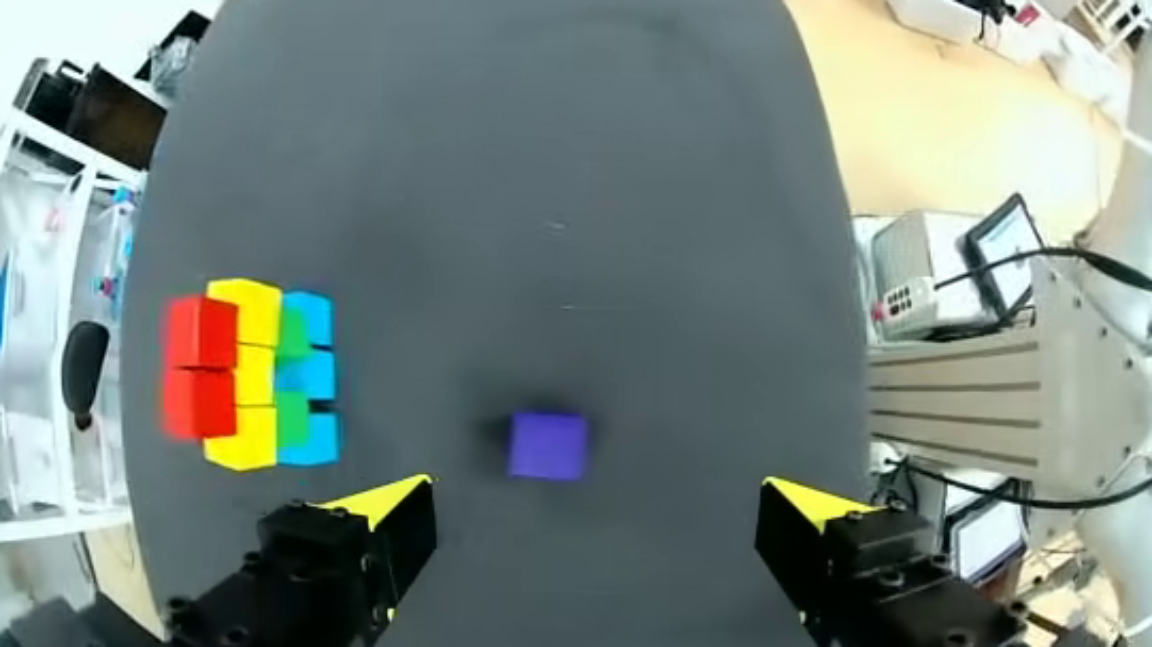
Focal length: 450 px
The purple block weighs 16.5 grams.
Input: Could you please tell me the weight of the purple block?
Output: 16.5 grams
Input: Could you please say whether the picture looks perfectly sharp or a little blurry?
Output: It looks a little blurry.
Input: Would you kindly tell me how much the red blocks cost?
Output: Sorry, the photo can't show that.
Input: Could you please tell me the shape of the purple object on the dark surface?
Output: It's a cube.
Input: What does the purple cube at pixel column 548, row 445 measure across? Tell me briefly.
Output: The width across the purple cube at pixel column 548, row 445 works out to 3.6cm.
